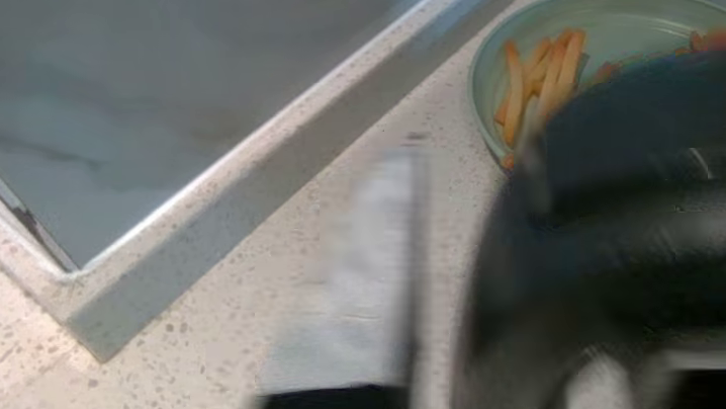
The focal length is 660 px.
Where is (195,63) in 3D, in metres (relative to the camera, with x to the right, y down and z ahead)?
(-0.075, -0.064, 0.311)

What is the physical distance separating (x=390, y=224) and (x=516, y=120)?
0.961ft

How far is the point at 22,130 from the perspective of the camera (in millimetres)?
265

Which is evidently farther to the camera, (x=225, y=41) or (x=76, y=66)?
(x=225, y=41)

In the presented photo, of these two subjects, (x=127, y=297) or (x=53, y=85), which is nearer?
(x=53, y=85)

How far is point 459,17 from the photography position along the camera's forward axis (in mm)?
438

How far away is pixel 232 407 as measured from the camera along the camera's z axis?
0.310 metres

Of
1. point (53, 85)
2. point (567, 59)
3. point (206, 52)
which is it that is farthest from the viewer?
point (567, 59)

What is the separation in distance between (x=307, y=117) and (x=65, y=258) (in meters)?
0.137

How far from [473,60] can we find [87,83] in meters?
0.230

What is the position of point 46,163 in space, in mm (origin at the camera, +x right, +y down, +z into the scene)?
(-125, -16, 279)

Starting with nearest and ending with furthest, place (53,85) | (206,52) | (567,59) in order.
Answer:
1. (53,85)
2. (206,52)
3. (567,59)

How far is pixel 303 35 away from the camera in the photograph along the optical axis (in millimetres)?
355

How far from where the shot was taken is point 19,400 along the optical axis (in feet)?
1.073

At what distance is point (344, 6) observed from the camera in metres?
0.370

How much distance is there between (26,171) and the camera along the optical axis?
0.903ft

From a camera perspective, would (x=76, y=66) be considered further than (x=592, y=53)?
No

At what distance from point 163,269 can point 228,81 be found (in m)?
0.097

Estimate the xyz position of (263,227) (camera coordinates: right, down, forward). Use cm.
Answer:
(-5.3, 1.3, 37.4)

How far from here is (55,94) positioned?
26.8 cm

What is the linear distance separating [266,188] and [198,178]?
3.7 centimetres

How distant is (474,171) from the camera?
1.240 feet

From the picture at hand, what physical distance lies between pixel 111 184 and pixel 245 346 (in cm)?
9.7
